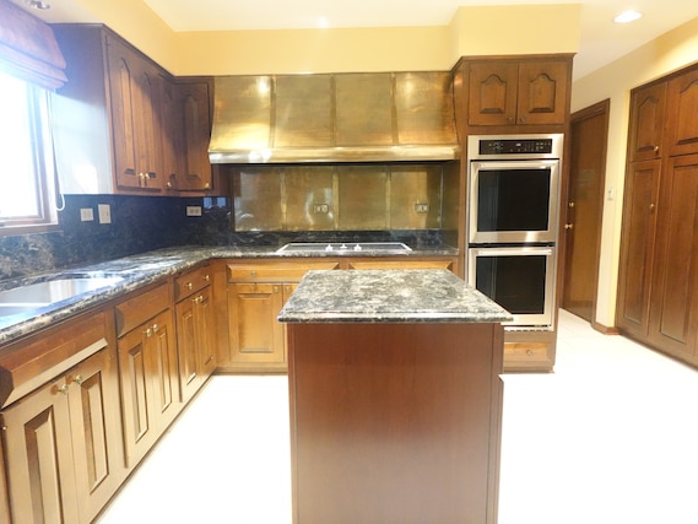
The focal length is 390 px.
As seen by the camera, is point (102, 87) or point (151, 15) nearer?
point (102, 87)

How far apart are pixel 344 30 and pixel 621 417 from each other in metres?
3.30

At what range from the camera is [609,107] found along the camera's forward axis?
12.4ft

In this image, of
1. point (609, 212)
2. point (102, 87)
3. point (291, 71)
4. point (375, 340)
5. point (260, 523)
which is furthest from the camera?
point (609, 212)

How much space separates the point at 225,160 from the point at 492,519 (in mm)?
2701

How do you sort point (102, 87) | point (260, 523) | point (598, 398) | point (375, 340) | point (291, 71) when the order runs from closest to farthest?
point (375, 340) < point (260, 523) < point (102, 87) < point (598, 398) < point (291, 71)

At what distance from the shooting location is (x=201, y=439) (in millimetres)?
2174

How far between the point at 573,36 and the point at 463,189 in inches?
49.4

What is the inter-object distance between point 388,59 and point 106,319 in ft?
9.00

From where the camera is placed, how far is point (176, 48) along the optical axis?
10.2 feet

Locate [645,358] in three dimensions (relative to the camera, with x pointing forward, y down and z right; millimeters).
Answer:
(3279, 788, 2408)

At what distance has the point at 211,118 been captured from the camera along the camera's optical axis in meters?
3.14

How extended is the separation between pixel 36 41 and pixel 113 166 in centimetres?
66

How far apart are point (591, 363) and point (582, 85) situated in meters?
2.91

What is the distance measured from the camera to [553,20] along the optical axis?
9.01 feet

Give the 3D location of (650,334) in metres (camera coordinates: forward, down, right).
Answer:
(3.42, 0.61, 2.55)

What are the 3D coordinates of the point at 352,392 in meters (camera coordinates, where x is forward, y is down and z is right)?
(1.37, 0.45, 0.01)

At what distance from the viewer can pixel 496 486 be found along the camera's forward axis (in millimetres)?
1389

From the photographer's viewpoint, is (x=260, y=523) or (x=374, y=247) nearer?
(x=260, y=523)

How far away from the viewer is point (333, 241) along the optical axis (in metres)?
3.47

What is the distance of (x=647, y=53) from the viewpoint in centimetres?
334

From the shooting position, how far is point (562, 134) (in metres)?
2.80

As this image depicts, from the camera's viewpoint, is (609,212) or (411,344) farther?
(609,212)
